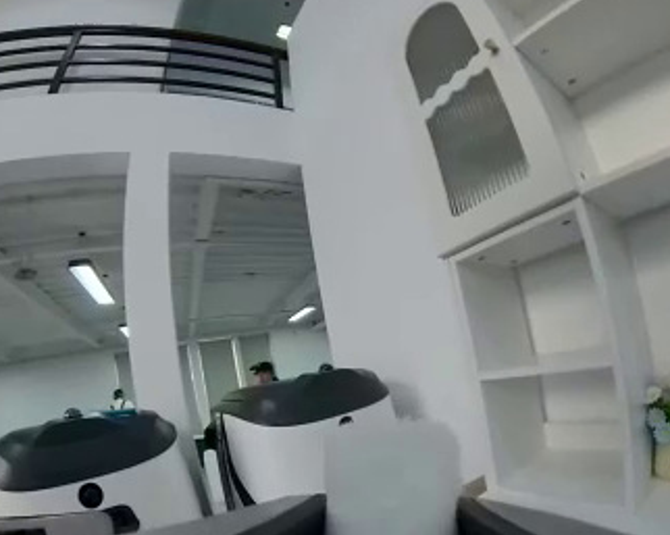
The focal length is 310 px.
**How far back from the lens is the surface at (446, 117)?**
~0.615 m.

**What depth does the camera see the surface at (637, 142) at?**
~0.457 m.

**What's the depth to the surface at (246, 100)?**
~2.197 m.

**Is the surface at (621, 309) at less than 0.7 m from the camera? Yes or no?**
Yes.

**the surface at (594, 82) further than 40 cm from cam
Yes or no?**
Yes.

